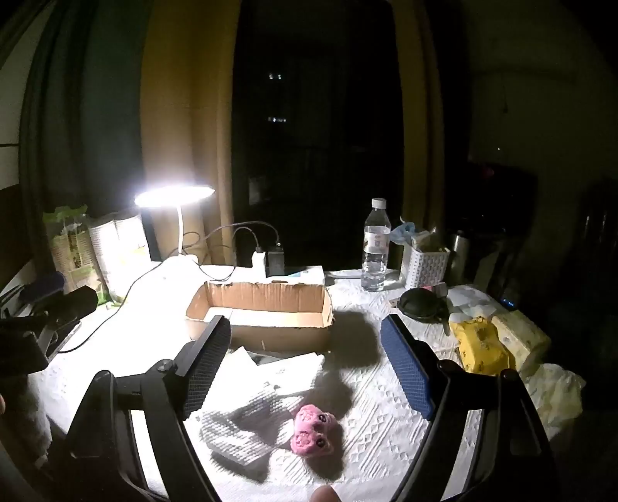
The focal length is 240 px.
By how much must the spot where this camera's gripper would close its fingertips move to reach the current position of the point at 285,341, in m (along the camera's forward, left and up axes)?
(0.245, 0.036, -0.112)

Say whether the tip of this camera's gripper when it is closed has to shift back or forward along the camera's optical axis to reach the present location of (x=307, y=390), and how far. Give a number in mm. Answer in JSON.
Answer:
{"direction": "forward", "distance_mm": 150}

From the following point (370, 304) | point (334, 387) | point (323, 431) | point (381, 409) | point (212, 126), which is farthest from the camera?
point (212, 126)

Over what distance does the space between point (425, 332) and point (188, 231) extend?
0.700 meters

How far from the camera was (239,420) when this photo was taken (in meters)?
0.234

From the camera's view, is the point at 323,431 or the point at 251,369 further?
the point at 251,369

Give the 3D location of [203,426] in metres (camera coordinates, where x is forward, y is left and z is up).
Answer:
(0.217, 0.128, -0.217)

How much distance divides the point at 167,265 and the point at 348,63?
1.013 metres

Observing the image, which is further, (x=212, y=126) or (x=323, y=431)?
(x=212, y=126)

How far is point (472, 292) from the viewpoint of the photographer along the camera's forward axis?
465mm

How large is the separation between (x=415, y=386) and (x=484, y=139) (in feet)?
4.985

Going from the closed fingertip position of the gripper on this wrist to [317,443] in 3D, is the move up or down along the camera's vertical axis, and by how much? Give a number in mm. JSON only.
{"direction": "down", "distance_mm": 186}

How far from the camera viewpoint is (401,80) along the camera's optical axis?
82.1 cm

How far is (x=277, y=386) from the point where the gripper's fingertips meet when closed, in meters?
0.213

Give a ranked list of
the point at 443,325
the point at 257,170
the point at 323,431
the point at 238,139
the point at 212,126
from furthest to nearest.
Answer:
1. the point at 257,170
2. the point at 238,139
3. the point at 212,126
4. the point at 443,325
5. the point at 323,431

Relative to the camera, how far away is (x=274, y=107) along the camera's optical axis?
28.78 inches

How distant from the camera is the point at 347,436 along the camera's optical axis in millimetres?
239

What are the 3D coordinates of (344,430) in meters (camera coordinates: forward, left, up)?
(0.248, -0.051, -0.237)

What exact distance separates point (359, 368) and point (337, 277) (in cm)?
31.0

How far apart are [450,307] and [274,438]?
0.444m

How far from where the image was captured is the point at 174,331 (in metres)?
0.412

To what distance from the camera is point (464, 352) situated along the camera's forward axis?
32.1 cm

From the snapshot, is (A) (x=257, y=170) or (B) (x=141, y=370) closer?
(B) (x=141, y=370)

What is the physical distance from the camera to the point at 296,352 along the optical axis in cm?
38.9

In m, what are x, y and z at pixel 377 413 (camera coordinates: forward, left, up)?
(0.269, -0.101, -0.229)

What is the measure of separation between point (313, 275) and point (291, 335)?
0.820 ft

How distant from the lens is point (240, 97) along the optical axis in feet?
2.162
